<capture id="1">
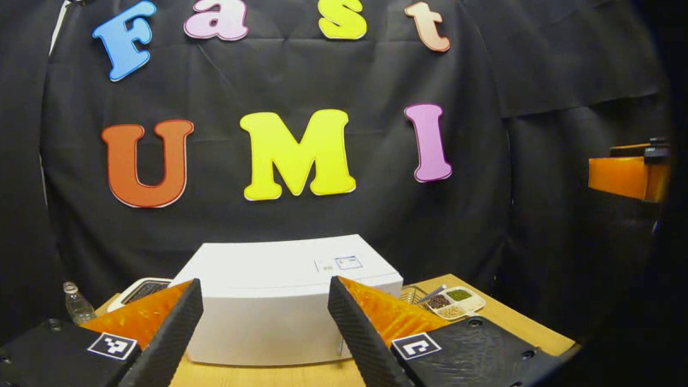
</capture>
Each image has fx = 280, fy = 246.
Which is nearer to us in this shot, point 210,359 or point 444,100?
point 210,359
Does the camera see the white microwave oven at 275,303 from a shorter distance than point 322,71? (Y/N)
Y
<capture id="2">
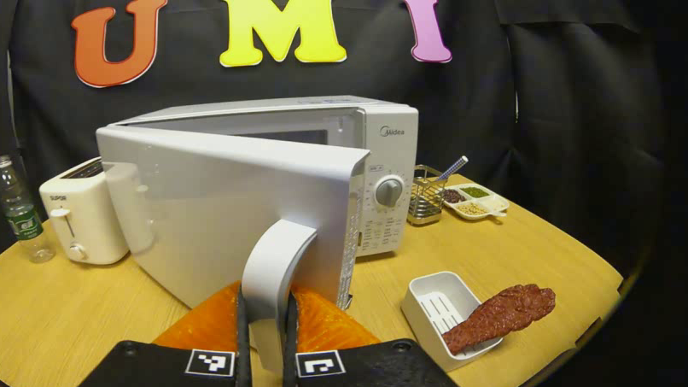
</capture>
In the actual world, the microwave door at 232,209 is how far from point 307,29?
67.8 centimetres
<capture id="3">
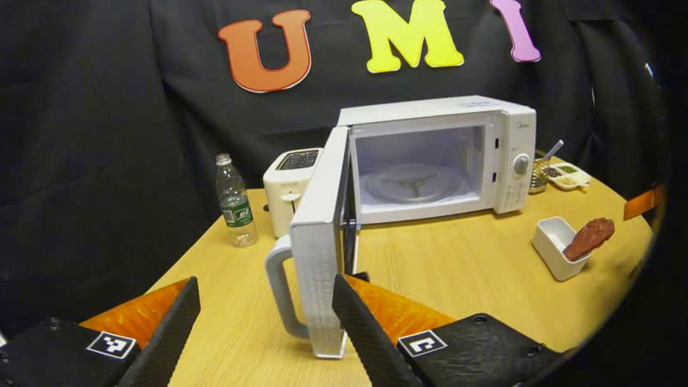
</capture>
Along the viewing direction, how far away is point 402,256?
45.8 centimetres
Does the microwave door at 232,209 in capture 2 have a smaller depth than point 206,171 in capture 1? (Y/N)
Y
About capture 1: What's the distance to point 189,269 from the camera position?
42.2 centimetres
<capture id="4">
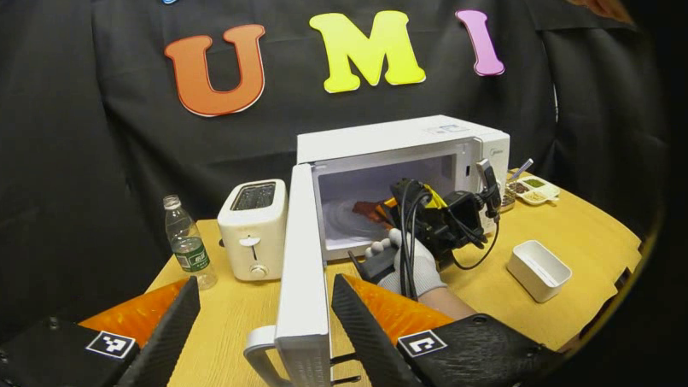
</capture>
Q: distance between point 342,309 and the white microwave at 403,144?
36.2 centimetres
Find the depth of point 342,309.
13.5 centimetres
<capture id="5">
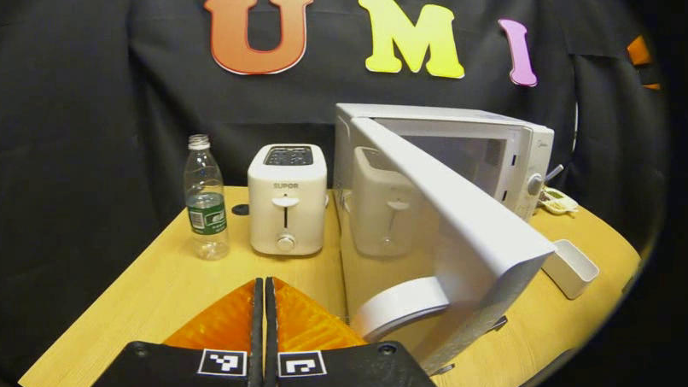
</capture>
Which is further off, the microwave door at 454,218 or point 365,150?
point 365,150
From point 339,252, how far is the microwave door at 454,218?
34.6 centimetres
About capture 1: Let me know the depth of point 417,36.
84.1 centimetres
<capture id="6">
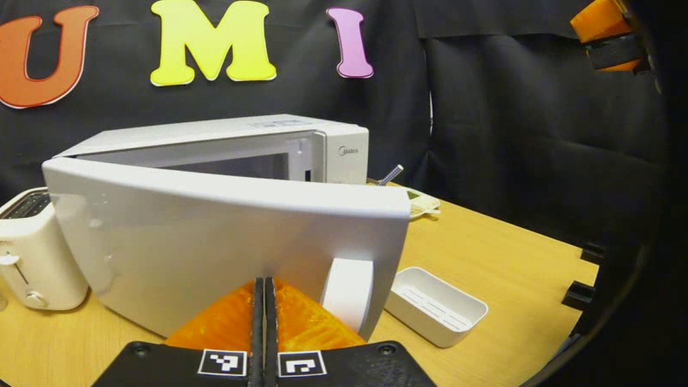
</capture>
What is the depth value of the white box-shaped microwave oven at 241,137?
28.2 centimetres
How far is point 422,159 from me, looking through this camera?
110.5 centimetres
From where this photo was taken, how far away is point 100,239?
15.2 centimetres
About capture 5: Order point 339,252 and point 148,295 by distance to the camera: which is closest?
point 148,295
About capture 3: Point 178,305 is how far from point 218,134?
81.7 centimetres
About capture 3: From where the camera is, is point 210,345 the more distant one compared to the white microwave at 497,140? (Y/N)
N
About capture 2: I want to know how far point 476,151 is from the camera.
87.9 centimetres
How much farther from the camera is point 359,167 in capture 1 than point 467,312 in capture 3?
51.3 centimetres
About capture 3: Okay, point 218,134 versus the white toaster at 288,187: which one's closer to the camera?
the white toaster at 288,187
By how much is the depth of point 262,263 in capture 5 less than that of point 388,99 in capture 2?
33.4 centimetres
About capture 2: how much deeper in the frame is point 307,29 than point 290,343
51.3 centimetres
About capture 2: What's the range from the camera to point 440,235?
47.0 centimetres
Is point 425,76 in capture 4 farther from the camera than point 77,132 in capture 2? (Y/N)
Y
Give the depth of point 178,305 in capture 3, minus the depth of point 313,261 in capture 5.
-31.2 centimetres
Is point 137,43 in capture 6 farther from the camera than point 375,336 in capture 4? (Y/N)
Y
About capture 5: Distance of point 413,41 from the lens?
68.5 centimetres
